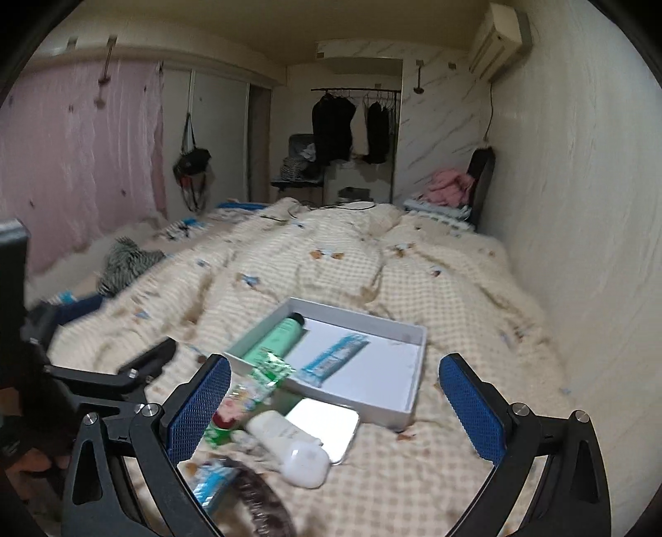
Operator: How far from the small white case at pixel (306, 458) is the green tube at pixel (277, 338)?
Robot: around 22.6 cm
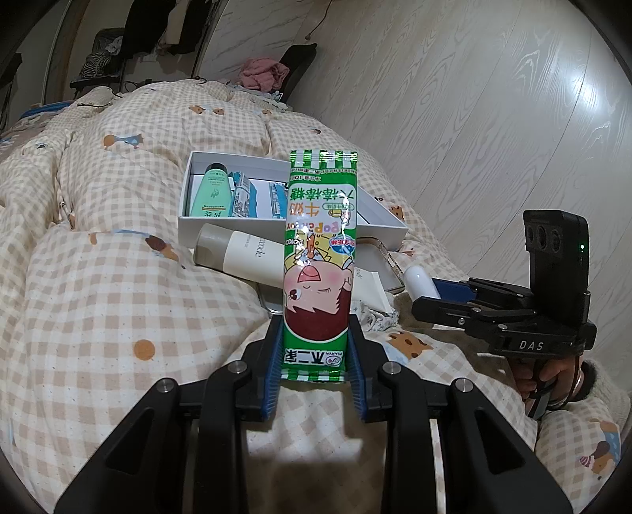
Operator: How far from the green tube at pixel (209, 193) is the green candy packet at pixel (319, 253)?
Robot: around 20.1 cm
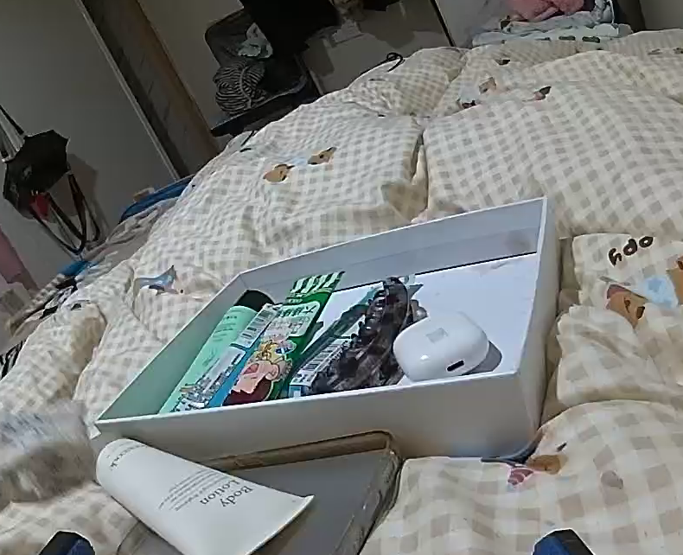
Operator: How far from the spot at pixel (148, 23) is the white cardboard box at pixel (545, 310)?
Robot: around 313.9 cm
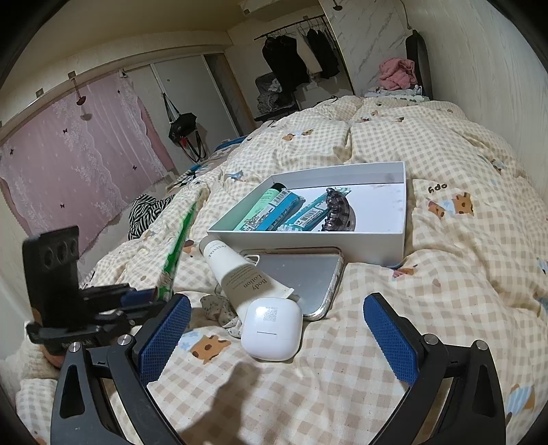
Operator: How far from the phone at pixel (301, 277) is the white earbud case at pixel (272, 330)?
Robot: around 6.6 cm
